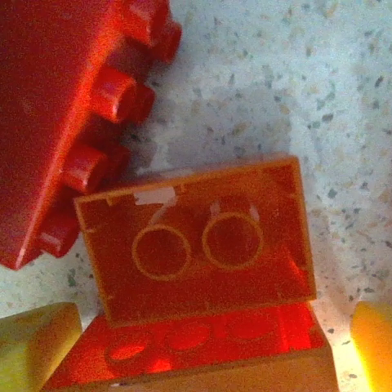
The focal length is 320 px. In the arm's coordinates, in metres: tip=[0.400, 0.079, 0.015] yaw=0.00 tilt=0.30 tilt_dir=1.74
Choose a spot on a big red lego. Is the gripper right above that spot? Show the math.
Big red lego: pixel (46, 123)
Where the gripper would land: (215, 317)
Gap right in the image: about -0.029 m
Gap up in the image: about 0.053 m
Image right, in the arm's axes = (cos(yaw), sin(yaw)) = (cos(0.00), sin(0.00)) = (1.000, 0.000)
Image up, in the arm's axes = (-sin(yaw), cos(yaw)) = (0.000, 1.000)
Move = gap right * image right + gap up * image up = -0.029 * (1.000, 0.000) + 0.053 * (0.000, 1.000) = (-0.029, 0.053) m
Goal = tip + move = (0.400, 0.079) + (-0.029, 0.053) = (0.371, 0.132) m
Distance to move = sqrt((-0.029)^2 + 0.053^2) = 0.060 m
Lined up (within 0.02 m)? 0.060 >= 0.02, so no
